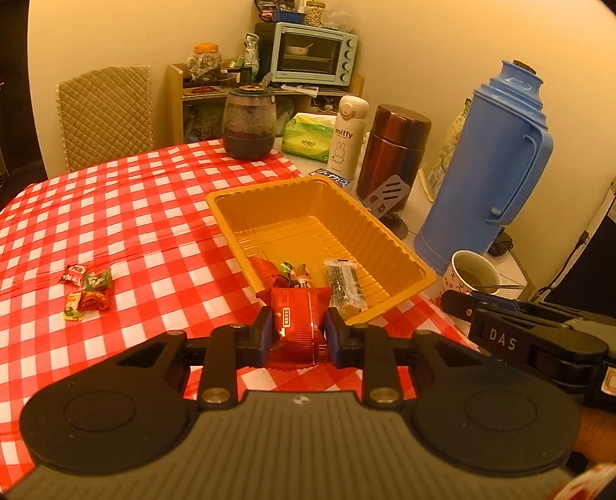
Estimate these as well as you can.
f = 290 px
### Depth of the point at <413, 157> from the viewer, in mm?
498 millimeters

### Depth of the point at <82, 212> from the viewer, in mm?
432 millimeters

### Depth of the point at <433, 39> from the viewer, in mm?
844 millimeters

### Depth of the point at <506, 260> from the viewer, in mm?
503 millimeters

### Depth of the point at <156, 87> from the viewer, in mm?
1125 millimeters

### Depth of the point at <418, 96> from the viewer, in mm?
1037 millimeters

